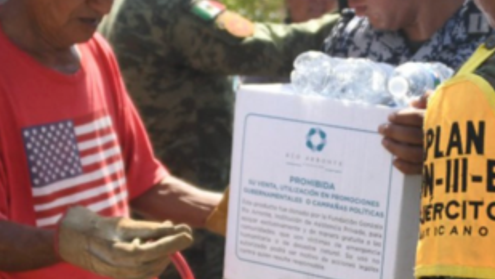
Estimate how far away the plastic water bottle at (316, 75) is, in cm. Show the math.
Edge pixels: (316, 51), (307, 93)
Actual size: about 9.1 cm
Apparent size = sqrt((316 - 307)^2 + (93 - 51)^2) = 43 px
Focal length: about 1160 px
Depth = focal length * actual size / apparent size = 1160 * 9.1 / 43 = 245.5 cm
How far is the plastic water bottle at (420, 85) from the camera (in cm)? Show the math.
Edge pixels: (391, 104), (450, 68)
Actual size: about 13.9 cm
Apparent size = sqrt((450 - 391)^2 + (104 - 68)^2) = 69 px
Depth = focal length * actual size / apparent size = 1160 * 13.9 / 69 = 233.7 cm
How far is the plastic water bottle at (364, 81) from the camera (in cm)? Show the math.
Edge pixels: (331, 75), (392, 75)
Actual size: about 12.4 cm
Apparent size = 392 - 331 = 61 px
Depth = focal length * actual size / apparent size = 1160 * 12.4 / 61 = 235.8 cm
